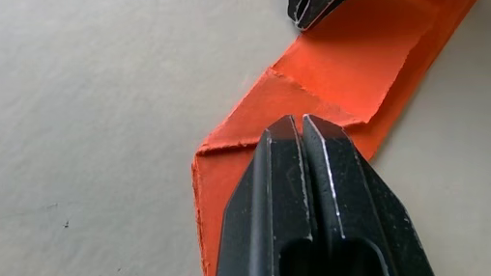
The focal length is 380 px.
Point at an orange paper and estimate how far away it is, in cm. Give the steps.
Pixel: (351, 71)
Edge pixels: (279, 60), (374, 152)
Span in the image = sqrt((374 - 279)^2 + (152 - 60)^2) = 132 px
Actual span: about 3.9 cm
Depth = focal length * actual span / span in the image = 380 * 3.9 / 132 = 11.2 cm
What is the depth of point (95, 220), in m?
0.097
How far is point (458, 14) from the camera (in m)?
0.124
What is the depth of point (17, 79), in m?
0.115
